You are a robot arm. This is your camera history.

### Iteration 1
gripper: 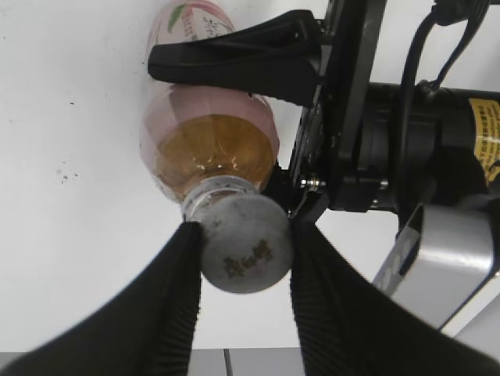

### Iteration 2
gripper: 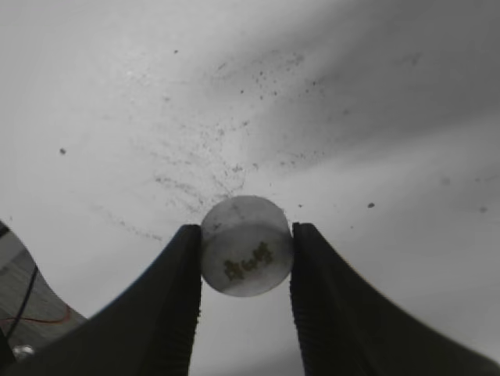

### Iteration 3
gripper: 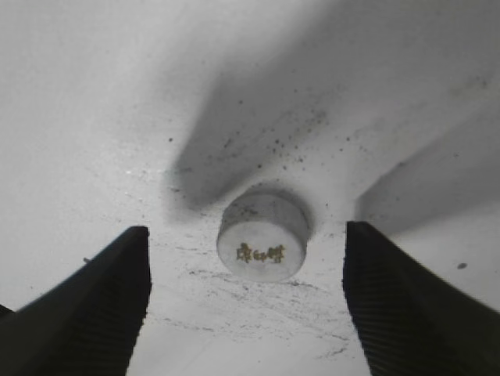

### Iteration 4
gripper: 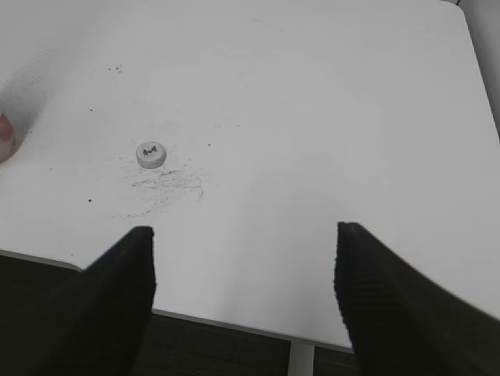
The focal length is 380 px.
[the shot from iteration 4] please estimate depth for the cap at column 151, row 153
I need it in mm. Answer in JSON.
{"result_mm": 417}
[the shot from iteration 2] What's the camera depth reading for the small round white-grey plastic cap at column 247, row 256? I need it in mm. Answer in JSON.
{"result_mm": 114}
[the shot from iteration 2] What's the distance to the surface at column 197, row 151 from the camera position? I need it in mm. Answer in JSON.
{"result_mm": 164}
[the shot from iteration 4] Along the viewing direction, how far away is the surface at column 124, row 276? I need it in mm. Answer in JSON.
{"result_mm": 91}
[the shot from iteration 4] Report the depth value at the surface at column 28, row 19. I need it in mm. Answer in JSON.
{"result_mm": 545}
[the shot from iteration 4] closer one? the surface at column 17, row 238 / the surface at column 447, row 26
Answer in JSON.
{"result": "surface at column 17, row 238"}
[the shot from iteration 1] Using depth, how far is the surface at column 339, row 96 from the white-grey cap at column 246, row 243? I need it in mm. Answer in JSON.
{"result_mm": 89}
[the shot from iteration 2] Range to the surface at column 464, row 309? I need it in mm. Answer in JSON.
{"result_mm": 186}
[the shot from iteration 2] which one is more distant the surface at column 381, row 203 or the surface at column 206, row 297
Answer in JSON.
{"result": "surface at column 206, row 297"}
